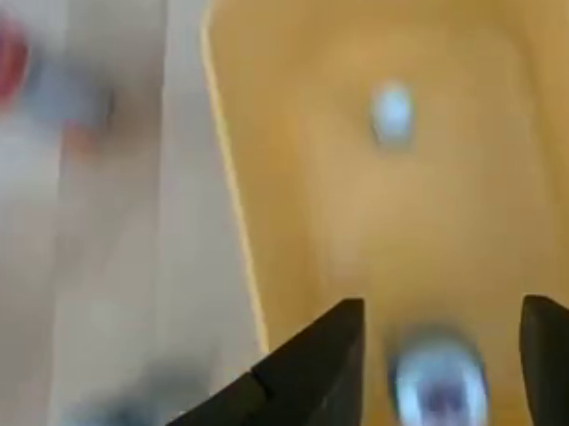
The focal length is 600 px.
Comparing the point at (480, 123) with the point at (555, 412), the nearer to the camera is the point at (555, 412).
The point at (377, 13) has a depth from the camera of 11.1 in.
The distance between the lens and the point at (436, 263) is 10.8 in.
